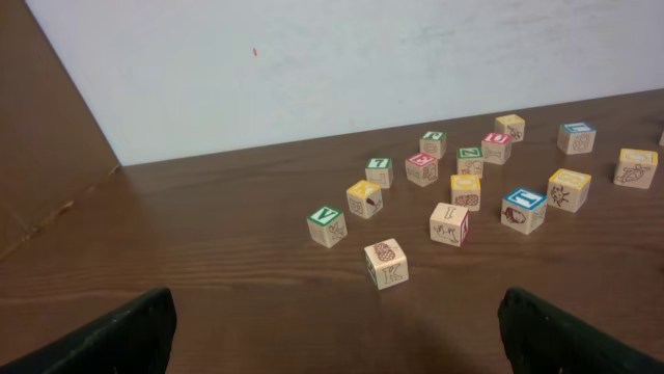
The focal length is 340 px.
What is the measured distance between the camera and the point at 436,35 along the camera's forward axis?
20.89 inches

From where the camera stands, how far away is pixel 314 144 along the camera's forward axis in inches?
24.01

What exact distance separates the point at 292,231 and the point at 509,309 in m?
0.334

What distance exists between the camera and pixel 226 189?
0.531 meters

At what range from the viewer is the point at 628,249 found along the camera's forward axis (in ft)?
0.963

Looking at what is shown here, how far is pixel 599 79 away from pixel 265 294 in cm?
61.3

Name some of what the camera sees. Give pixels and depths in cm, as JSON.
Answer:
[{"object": "brown panel", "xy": [42, 136], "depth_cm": 55.4}]

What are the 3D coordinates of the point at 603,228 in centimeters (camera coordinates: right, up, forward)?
(25.7, -3.9, 31.9)

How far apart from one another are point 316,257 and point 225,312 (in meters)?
0.104

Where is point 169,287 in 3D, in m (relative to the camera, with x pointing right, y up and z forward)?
(-0.179, -0.108, 0.363)

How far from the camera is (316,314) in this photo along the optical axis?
0.298 m

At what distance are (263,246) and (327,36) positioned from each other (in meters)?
0.355

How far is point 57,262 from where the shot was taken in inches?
17.49

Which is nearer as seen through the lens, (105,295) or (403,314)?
(403,314)

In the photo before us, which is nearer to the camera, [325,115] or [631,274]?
[631,274]

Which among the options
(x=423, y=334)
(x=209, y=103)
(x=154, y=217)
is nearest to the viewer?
(x=423, y=334)

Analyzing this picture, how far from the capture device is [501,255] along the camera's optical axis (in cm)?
31.5

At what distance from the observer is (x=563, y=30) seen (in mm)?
512
